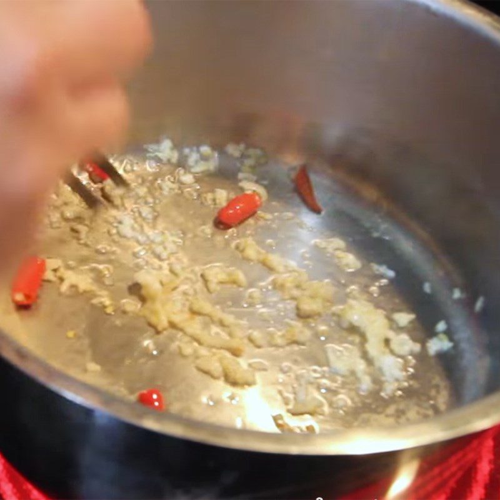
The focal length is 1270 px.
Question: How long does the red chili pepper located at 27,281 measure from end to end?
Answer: About 2.3 centimetres.

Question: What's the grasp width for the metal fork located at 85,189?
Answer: About 2.3 centimetres.

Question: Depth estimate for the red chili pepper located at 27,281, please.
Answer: About 55.6 centimetres.

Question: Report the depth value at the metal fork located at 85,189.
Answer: About 60.7 centimetres.

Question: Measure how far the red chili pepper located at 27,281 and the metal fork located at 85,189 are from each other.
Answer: About 6.9 centimetres.

